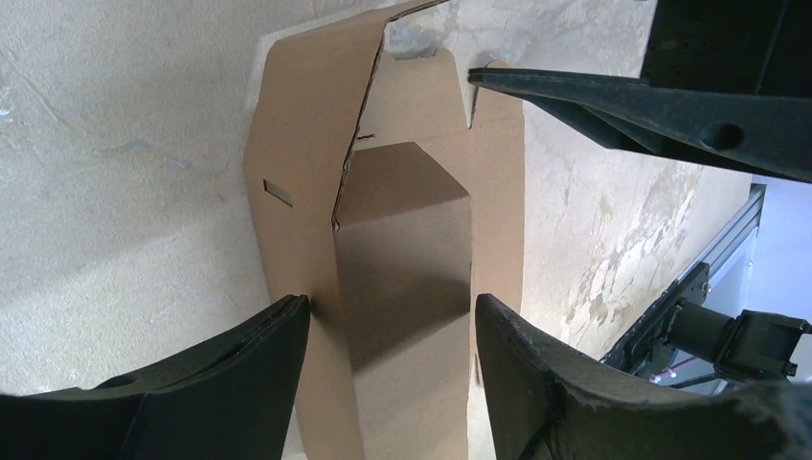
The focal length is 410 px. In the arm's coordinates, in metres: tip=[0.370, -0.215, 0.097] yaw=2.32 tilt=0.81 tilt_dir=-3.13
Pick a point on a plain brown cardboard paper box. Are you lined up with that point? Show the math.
Plain brown cardboard paper box: pixel (387, 187)
Spot straight below the gripper: (390, 303)
Error right in the picture ≈ -0.001 m
Error up in the picture ≈ 0.042 m
Picture right, in the arm's axes = (cos(yaw), sin(yaw)) = (cos(2.32), sin(2.32)) = (-0.681, 0.732)
Picture up, in the arm's axes = (-sin(yaw), cos(yaw)) = (-0.732, -0.681)
Move = error right × picture right + error up × picture up = -0.001 × (-0.681, 0.732) + 0.042 × (-0.732, -0.681) = (-0.030, -0.029) m
Goal = tip + move = (0.370, -0.215) + (-0.030, -0.029) = (0.340, -0.244) m
Distance to move = √((-0.030)² + (-0.029)²) = 0.042 m
Lined up (within 0.02 m)? 0.042 ≥ 0.02, so no
